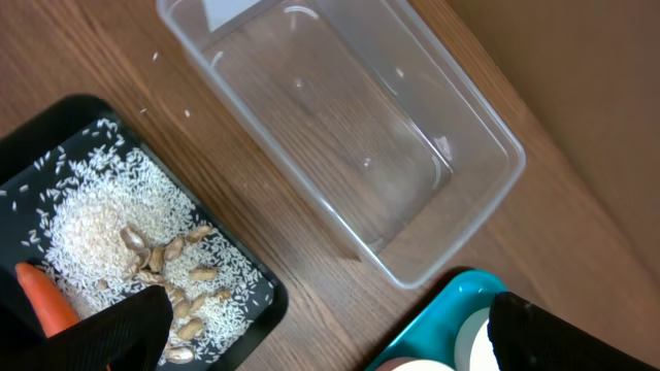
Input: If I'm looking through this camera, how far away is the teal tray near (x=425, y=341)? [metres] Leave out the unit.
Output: 0.371
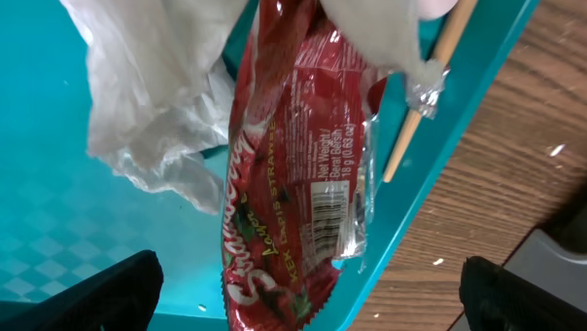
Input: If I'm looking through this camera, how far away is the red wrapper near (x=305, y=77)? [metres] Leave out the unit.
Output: 0.100
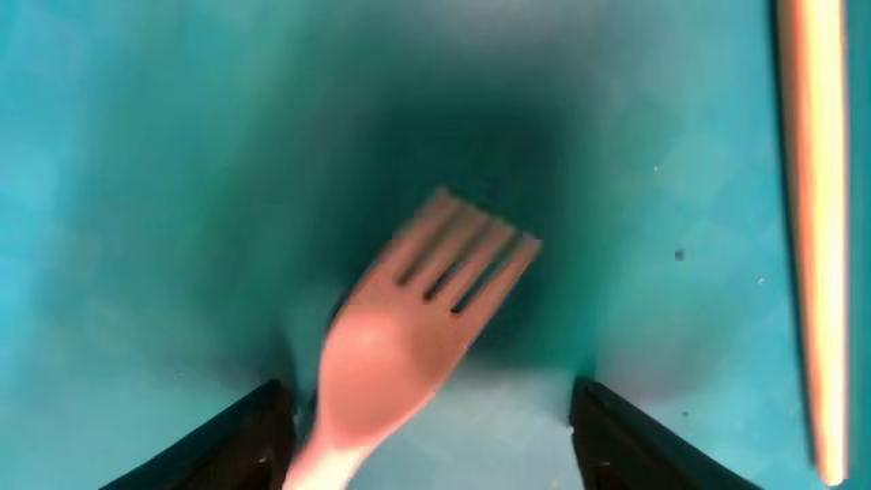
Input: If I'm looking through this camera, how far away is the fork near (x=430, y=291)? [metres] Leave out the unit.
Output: 0.086
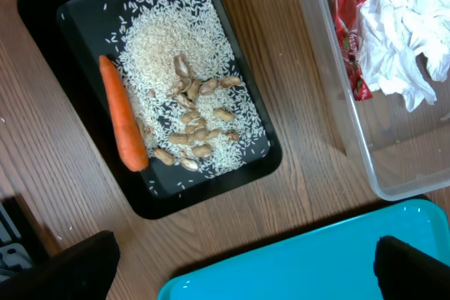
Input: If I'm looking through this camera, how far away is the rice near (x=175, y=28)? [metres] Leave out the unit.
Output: 0.296
